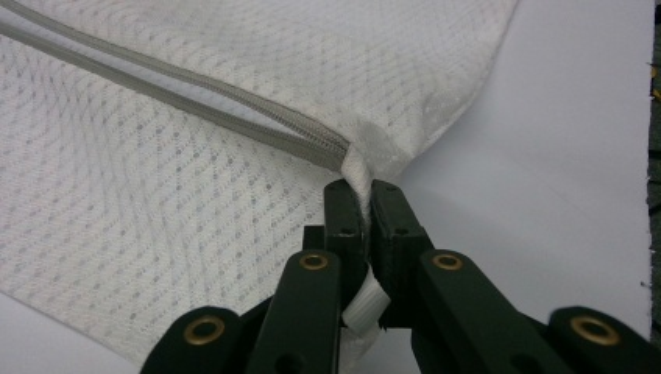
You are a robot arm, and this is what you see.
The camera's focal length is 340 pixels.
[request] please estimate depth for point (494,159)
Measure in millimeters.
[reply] Around 147 millimetres.
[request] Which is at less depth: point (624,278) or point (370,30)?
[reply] Point (624,278) is closest.
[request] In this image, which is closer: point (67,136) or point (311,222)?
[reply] The nearer one is point (311,222).
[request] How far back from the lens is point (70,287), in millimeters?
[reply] It's about 124 millimetres away.
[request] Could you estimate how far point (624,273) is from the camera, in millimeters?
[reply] Looks like 125 millimetres.
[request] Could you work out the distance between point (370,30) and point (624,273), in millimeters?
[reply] Best guess: 159 millimetres.
